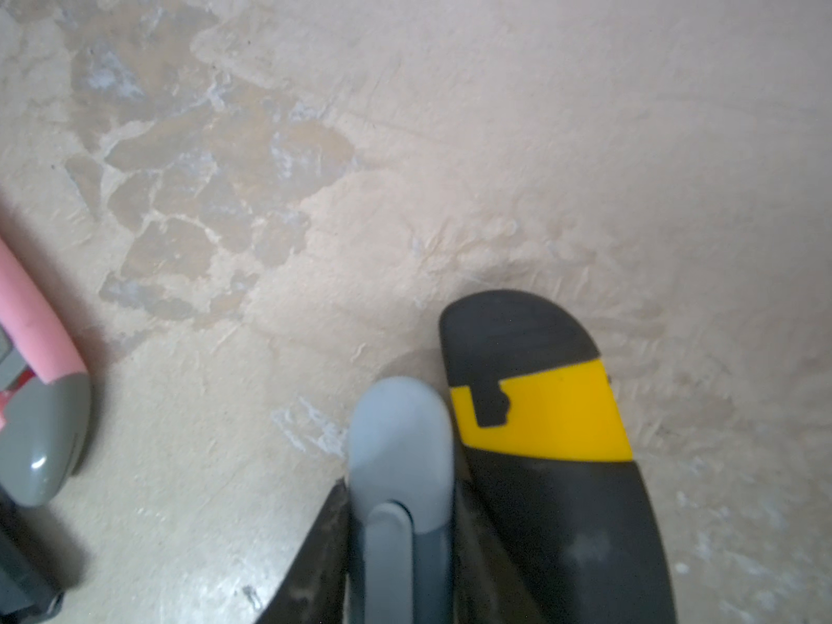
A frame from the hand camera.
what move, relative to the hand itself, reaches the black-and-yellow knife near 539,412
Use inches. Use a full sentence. In gripper coordinates, the offset from the fingertips to the black-and-yellow knife near 539,412 is 1.3 in right, 1.2 in up and 0.1 in forward.
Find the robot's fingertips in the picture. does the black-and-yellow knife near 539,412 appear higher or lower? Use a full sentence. In the picture, the black-and-yellow knife near 539,412 appears higher than the robot's fingertips.
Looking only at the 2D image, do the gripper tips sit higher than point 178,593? Yes.
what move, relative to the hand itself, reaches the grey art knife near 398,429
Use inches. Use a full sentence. In gripper coordinates, the offset from the fingertips to the grey art knife near 398,429 is 0.0 in left, 0.9 in up and 0.2 in forward.
